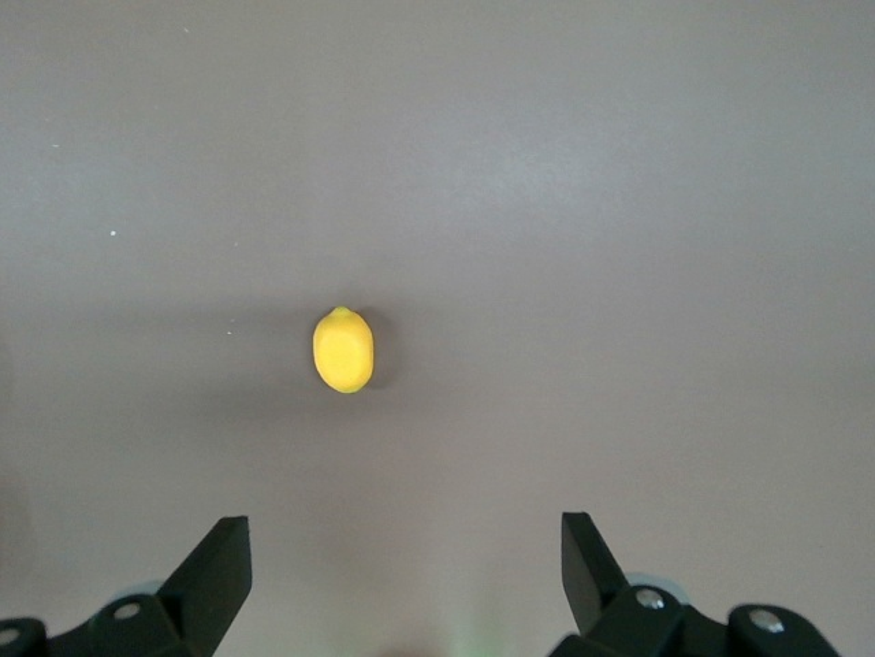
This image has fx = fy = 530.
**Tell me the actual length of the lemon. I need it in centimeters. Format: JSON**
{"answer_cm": 8.7}

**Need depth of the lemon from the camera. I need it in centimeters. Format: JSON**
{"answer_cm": 52.9}

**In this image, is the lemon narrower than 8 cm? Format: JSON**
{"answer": true}

